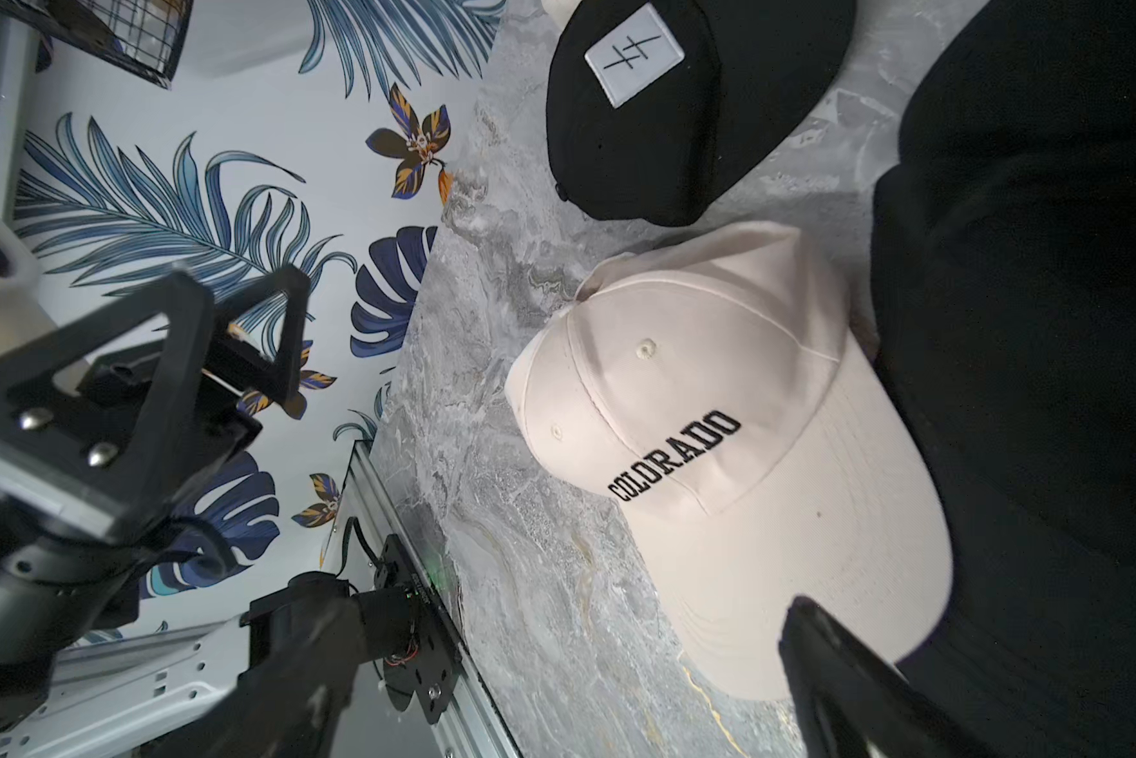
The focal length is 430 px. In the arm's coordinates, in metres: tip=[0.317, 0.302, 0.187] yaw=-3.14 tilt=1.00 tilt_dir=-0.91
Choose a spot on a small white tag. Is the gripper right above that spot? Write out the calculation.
Small white tag: at (639, 51)
Going straight down, the gripper lands at: (804, 562)
Gap right in the image ≈ -0.046 m
Gap up in the image ≈ 0.277 m
Image right, in the arm's axes = (cos(yaw), sin(yaw)) = (cos(-3.14), sin(-3.14)) = (-1.000, -0.002)
Image up, in the arm's axes = (-sin(yaw), cos(yaw)) = (0.002, -1.000)
Move = gap right · image right + gap up · image up = -0.046 · (-1.000, -0.002) + 0.277 · (0.002, -1.000) = (0.047, -0.277) m
Goal = tip + move = (0.317, 0.302) + (0.047, -0.277) = (0.364, 0.025) m
Length of the move = √(0.047² + (-0.277)²) = 0.281 m
Lined up (within 0.02 m)? 0.281 ≥ 0.02, so no
